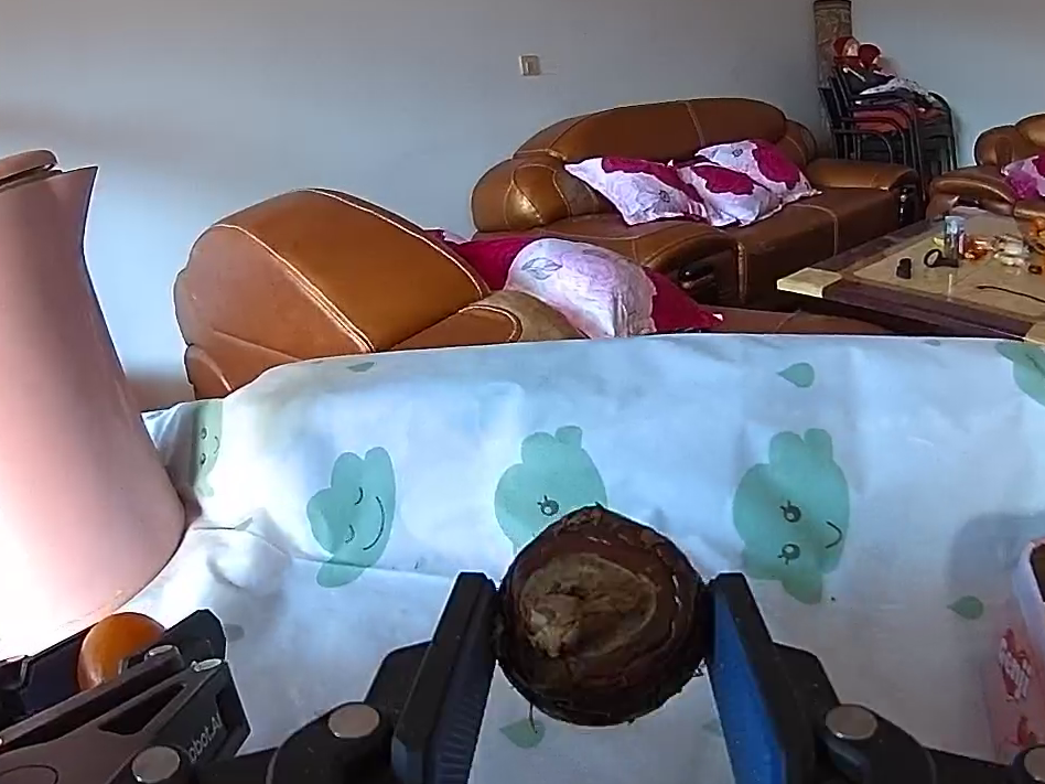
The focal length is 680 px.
**Question:** If this image were mirrored top-to-bottom, would the orange at (x=116, y=643) then be to the right or left of the dark brown round fruit at (x=600, y=630)?
**Answer:** Left.

**Question:** With fake shallow focus locked on the nearest part of the scene, which of the dark brown round fruit at (x=600, y=630) or the orange at (x=116, y=643) would look softer?
**Answer:** The orange.

